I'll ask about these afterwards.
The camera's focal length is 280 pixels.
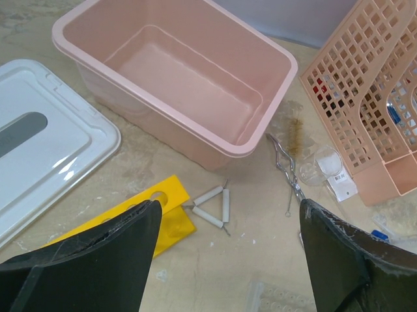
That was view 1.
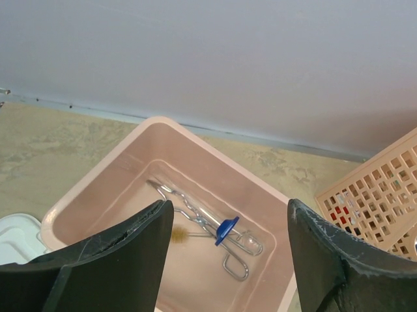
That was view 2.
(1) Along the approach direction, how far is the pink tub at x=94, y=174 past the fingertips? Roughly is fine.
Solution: ~129 mm
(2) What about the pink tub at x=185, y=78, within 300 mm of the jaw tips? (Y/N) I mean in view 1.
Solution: N
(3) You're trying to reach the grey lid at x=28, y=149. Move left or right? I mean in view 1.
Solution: Left
